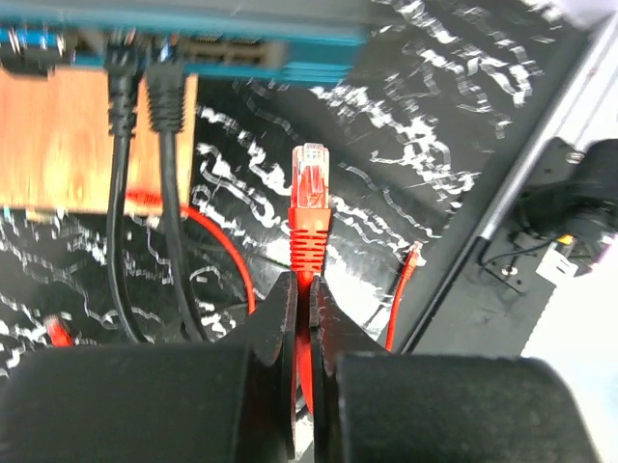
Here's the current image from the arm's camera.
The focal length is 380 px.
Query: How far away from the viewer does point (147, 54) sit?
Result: 13 cm
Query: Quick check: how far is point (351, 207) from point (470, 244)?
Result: 16 cm
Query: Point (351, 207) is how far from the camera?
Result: 44 cm
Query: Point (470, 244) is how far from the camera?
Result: 46 cm
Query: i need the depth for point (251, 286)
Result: 41 cm
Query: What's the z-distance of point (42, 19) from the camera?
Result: 12 cm
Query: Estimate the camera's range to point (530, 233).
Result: 45 cm
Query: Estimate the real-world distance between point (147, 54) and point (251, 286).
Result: 31 cm
